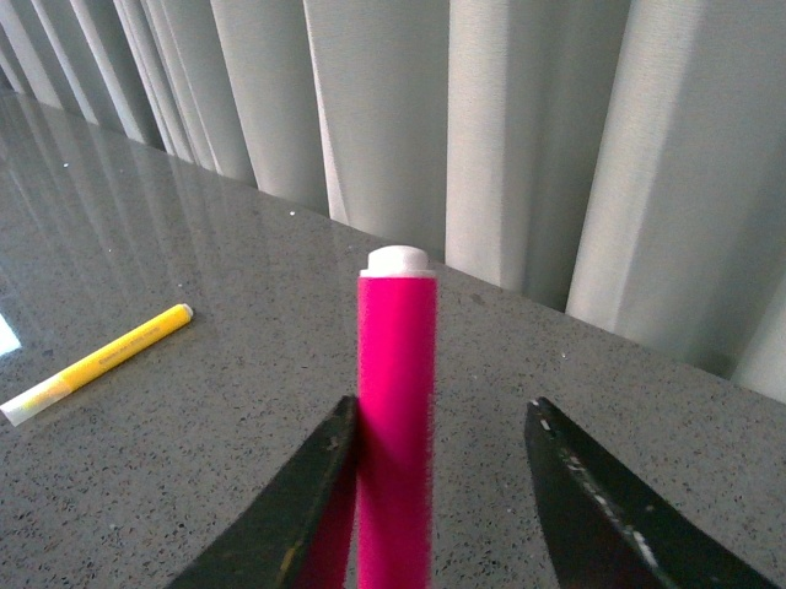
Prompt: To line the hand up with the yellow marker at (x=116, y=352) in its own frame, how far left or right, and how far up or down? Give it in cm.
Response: 20.7 centimetres left, 13.6 centimetres down

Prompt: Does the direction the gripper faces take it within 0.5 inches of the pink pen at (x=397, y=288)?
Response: no

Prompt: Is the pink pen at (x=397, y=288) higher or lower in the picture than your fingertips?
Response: higher

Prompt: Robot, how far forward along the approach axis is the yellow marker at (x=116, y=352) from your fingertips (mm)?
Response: around 205 millimetres

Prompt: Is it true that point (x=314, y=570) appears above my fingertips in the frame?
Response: no

